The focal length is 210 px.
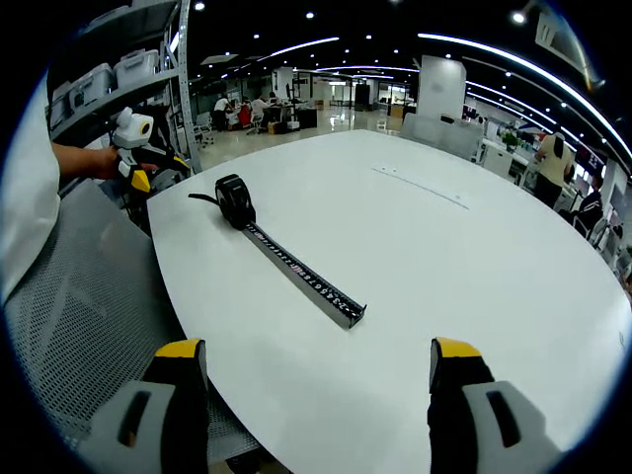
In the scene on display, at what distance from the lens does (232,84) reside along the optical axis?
13.953 feet

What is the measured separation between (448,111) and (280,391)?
19.080 feet

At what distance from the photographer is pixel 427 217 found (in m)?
0.376

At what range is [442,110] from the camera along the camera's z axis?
12.034 feet

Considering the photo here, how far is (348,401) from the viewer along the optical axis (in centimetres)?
15.2

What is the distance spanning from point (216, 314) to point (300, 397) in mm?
138

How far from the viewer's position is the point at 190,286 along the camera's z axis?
249 mm

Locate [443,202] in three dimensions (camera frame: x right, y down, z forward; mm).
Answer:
(293, -99, 426)

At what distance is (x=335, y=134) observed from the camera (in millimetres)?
934

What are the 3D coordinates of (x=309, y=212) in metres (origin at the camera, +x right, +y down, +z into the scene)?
(-0.020, -0.058, 0.381)

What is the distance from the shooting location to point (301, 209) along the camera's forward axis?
39.0cm

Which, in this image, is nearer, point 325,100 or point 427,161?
point 427,161

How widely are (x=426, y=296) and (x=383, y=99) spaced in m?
6.684

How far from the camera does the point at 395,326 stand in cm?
21.1

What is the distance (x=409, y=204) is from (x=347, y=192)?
0.455 feet

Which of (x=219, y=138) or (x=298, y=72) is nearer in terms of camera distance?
(x=219, y=138)

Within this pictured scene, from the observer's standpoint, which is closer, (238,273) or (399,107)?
(238,273)

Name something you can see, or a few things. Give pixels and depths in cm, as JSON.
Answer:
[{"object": "case", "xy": [234, 197], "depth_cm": 31.9}]
